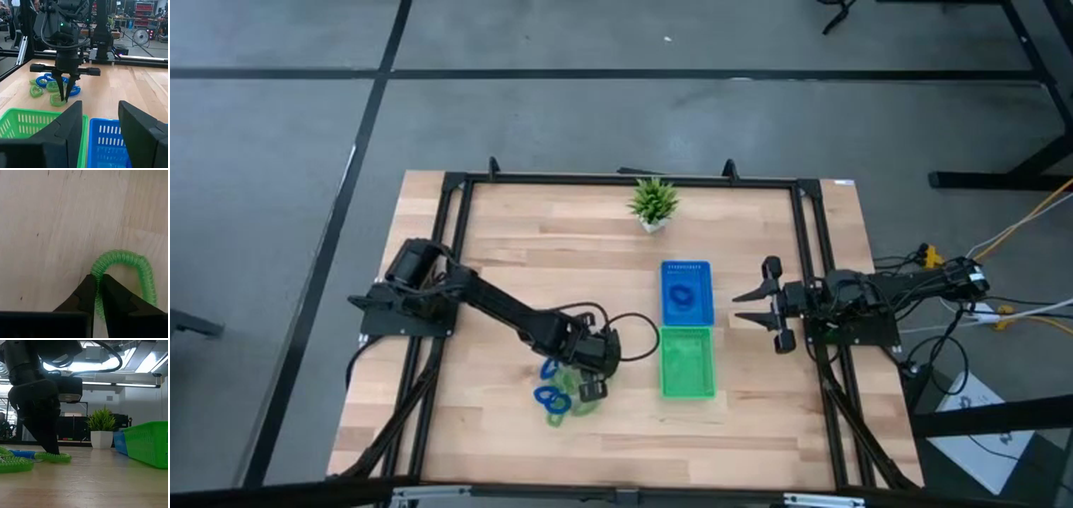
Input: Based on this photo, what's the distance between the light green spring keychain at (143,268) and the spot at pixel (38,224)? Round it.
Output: approx 8 cm
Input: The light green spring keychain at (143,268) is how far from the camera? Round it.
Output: Looks like 10 cm.
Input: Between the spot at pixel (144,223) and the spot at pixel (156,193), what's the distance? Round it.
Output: Estimated: 2 cm.
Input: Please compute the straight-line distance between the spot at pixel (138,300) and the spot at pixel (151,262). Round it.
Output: Just about 5 cm.
